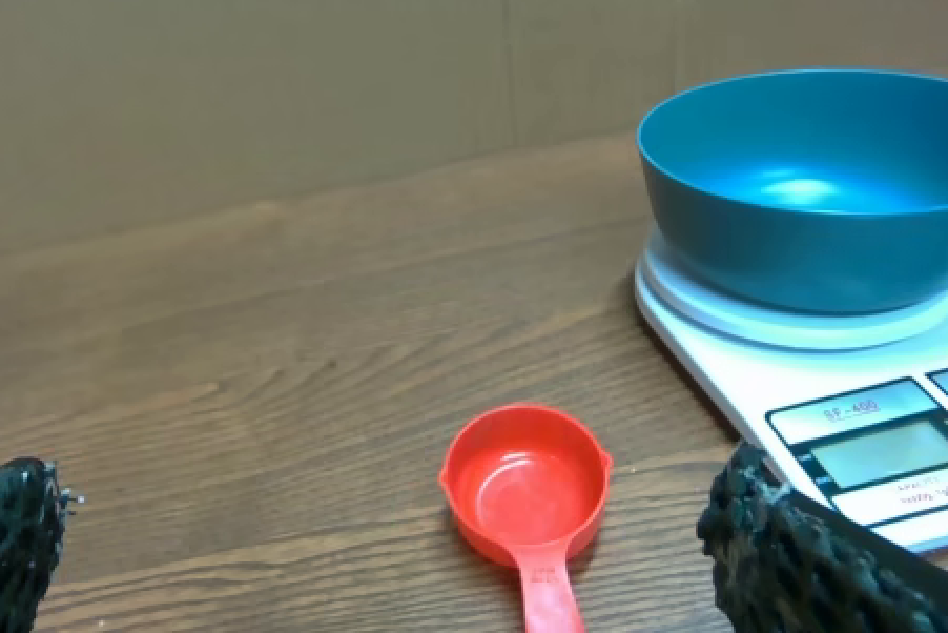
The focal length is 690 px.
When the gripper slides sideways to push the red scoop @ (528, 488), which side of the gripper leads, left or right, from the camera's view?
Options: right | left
right
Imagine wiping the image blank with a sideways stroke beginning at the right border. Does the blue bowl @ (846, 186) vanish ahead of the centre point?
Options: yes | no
yes
